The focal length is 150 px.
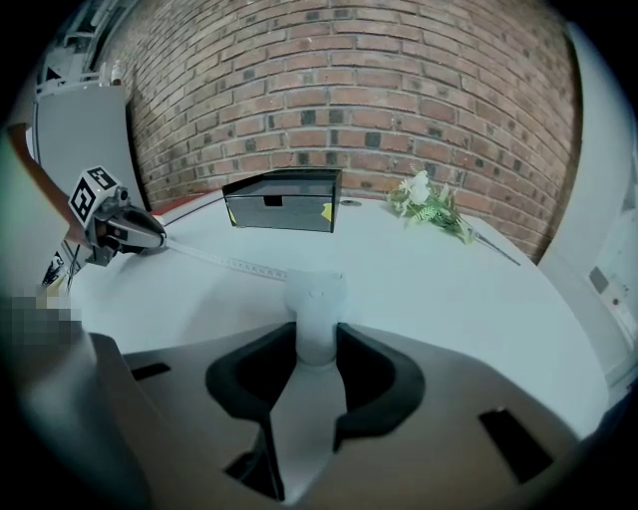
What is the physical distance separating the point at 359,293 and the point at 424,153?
44.1 cm

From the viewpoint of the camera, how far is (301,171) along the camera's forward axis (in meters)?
0.37

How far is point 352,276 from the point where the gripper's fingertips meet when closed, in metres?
0.08

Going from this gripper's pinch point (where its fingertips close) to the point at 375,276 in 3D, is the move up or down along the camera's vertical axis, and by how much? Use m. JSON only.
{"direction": "up", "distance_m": 0.024}

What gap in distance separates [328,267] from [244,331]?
11.2cm

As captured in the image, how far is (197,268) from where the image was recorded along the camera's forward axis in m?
0.18

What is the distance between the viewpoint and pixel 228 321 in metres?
0.12

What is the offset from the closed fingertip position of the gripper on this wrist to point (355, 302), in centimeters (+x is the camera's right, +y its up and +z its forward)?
(3.9, 0.6, 2.7)

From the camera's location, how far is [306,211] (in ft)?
0.76

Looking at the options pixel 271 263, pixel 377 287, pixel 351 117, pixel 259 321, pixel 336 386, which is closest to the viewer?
pixel 336 386

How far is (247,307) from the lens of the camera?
133mm

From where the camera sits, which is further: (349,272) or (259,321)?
(349,272)

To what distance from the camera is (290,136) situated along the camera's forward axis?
1.212ft

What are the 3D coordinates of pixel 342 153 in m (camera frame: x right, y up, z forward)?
(0.060, 0.275, 0.377)

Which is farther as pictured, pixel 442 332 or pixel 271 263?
pixel 271 263

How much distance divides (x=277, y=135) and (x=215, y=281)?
1.426 feet

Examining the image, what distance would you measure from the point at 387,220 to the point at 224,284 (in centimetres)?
30.5

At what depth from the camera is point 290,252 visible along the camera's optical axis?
0.673 feet

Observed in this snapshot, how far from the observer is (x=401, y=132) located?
1.021 feet

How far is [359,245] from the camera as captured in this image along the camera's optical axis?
0.22 m

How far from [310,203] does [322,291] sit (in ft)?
0.48

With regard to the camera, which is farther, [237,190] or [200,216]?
[200,216]

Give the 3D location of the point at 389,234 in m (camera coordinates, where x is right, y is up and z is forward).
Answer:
(0.119, 0.030, 0.248)

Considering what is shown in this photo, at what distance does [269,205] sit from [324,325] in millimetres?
206

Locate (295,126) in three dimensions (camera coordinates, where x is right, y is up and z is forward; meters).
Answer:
(-0.072, 0.356, 0.349)

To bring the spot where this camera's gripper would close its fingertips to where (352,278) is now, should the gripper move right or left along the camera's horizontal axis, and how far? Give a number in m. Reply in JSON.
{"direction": "right", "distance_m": 0.042}

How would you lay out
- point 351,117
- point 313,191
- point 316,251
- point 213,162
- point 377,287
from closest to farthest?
point 377,287 → point 316,251 → point 313,191 → point 351,117 → point 213,162
